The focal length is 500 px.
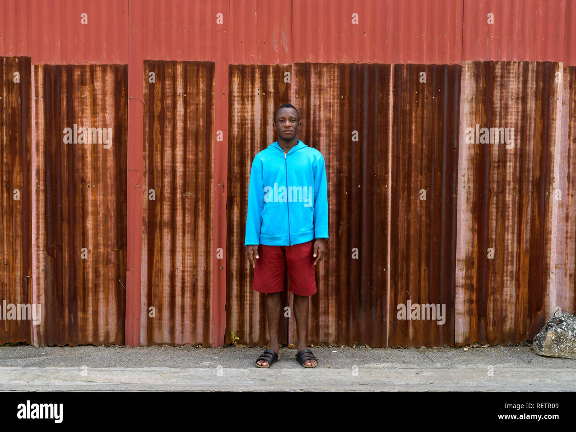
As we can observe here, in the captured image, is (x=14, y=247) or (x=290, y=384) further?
(x=14, y=247)

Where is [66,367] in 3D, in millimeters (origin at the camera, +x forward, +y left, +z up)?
(4129, 1850, -1261)

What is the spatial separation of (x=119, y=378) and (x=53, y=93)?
104 inches

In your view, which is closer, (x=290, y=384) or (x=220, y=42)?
(x=290, y=384)

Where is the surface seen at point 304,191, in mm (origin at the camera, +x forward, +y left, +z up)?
(4098, -140, 205)

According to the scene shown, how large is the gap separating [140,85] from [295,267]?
7.23 ft

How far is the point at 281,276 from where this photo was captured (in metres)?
4.21

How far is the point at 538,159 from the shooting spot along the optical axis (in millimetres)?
4633

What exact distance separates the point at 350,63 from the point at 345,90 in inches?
9.8

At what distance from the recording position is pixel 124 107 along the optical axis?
15.0 ft

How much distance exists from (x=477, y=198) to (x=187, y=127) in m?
2.78

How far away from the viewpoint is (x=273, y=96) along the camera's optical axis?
15.0ft

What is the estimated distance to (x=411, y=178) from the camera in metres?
4.62

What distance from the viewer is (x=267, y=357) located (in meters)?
4.16

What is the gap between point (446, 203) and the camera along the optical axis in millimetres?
4625

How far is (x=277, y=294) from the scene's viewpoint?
168 inches

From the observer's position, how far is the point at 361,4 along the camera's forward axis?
4551 mm

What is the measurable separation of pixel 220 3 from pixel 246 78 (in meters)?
0.72

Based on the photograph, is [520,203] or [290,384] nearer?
[290,384]

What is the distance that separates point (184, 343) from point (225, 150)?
6.07 ft

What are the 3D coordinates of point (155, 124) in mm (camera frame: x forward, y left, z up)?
(4563, 1220, 844)
